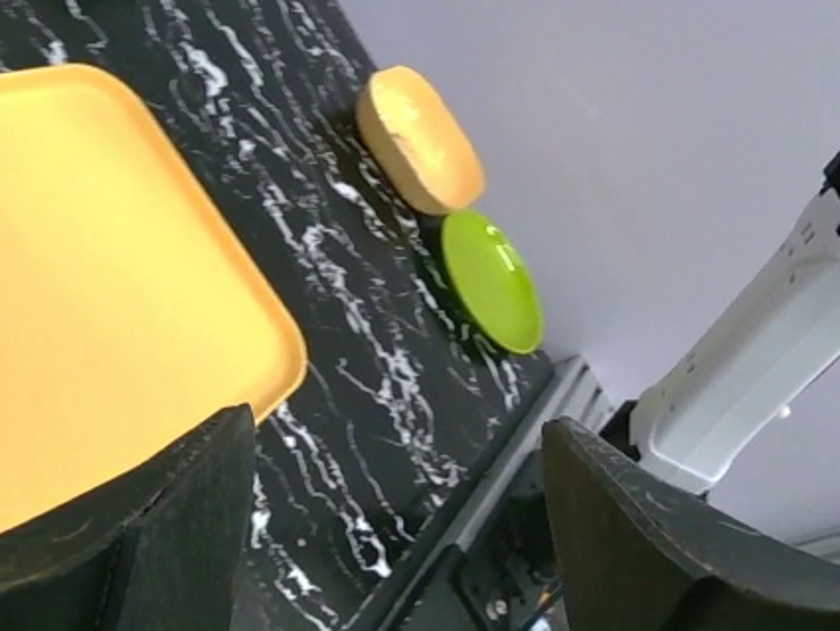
How far must I push the gripper forward so the fingertips line up with the yellow tray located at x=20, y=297 (centimeters)? Approximately 15.7cm.
Relative to my gripper, is the yellow tray on the left or the right? Left, as far as I can tell.
